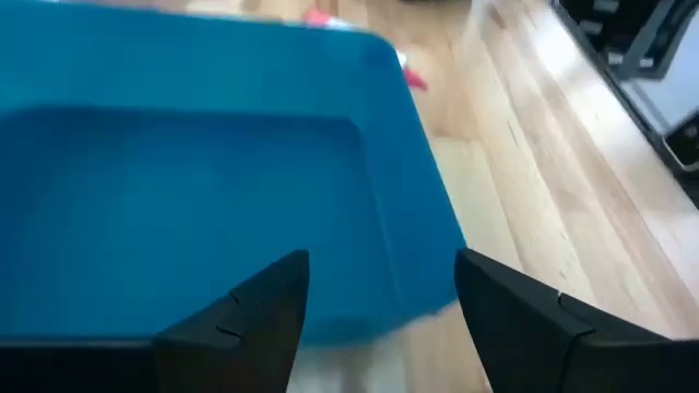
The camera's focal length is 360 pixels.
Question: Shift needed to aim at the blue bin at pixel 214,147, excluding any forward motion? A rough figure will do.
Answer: Left: 10 centimeters, up: 1 centimeter

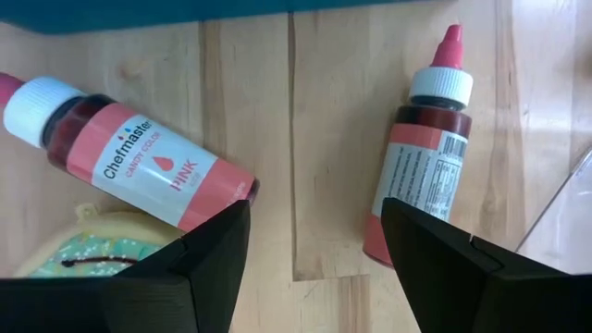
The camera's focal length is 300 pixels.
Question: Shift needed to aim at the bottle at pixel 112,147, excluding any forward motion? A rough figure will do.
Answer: Left: 8 centimeters, up: 2 centimeters

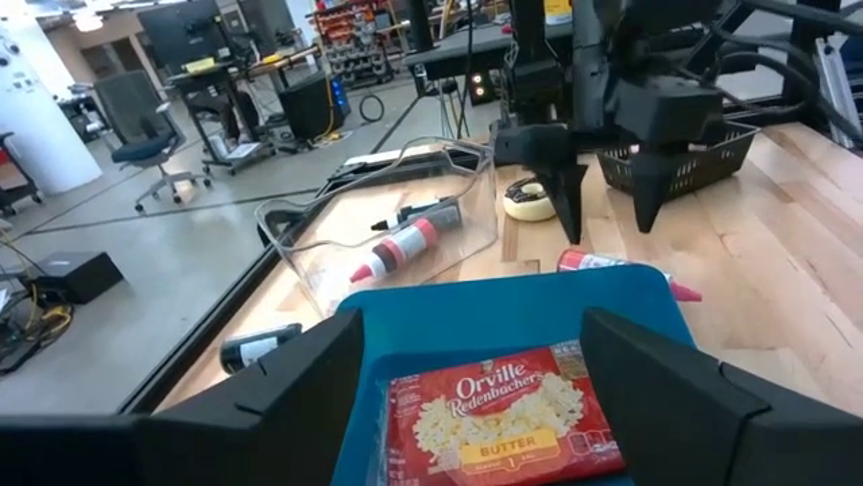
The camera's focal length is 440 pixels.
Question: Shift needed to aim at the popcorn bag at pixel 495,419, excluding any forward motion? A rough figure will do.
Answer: Right: 3 centimeters, down: 16 centimeters

